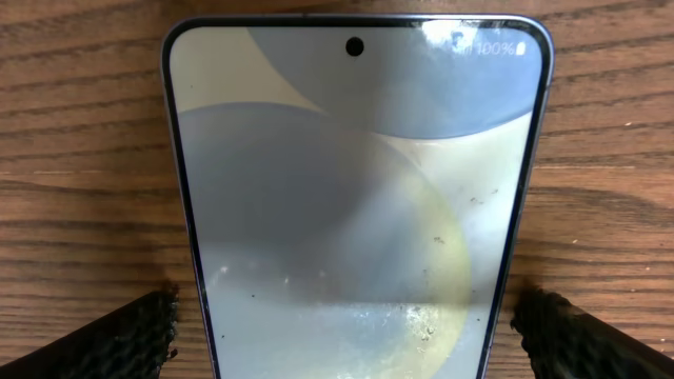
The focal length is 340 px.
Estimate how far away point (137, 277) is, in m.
0.094
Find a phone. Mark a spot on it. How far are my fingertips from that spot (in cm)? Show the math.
Where the fingertips would meet: at (334, 311), depth ≈ 9.5 cm
Phone: at (356, 119), depth ≈ 7.8 cm
Forward = object depth - fingertip depth = 7.8 - 9.5 = -1.7 cm
Right of the fingertips ≈ 0.5 cm
Down from the fingertips ≈ -5.0 cm
Distance = √(forward² + right² + down²) = √((-1.7)² + 0.5² + (-5.0)²) = 5.3 cm
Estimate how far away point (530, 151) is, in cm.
7.8
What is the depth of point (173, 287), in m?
0.095
